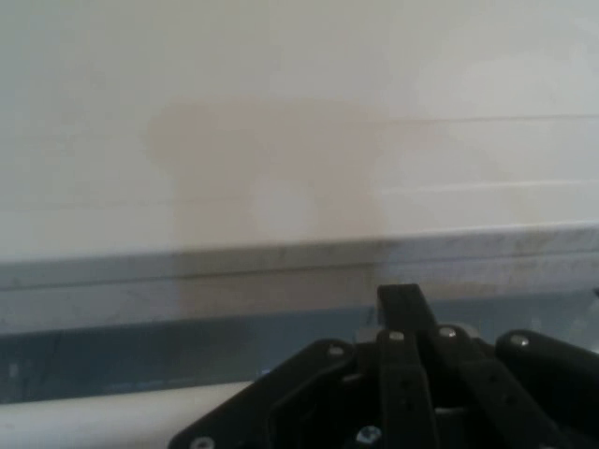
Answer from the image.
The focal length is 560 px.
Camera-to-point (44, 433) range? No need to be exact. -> About 159 millimeters from the camera.
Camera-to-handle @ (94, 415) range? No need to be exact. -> About 163 millimeters from the camera.
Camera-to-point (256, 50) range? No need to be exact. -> About 239 millimeters from the camera.
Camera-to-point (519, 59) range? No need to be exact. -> About 250 millimeters from the camera.
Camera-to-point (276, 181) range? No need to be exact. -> About 200 millimeters from the camera.
